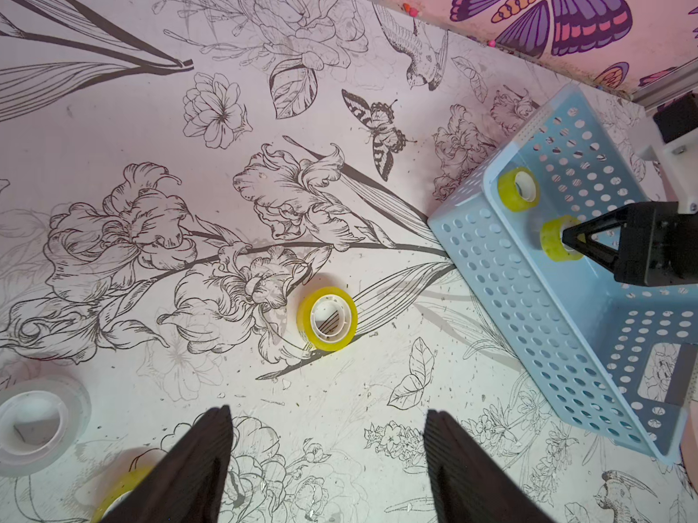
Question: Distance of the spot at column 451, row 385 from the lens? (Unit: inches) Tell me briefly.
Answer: About 11.7in from the camera.

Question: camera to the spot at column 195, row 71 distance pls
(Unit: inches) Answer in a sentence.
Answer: It's about 9.5in away.

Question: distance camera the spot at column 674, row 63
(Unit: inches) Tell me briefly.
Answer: Looks like 20.9in.

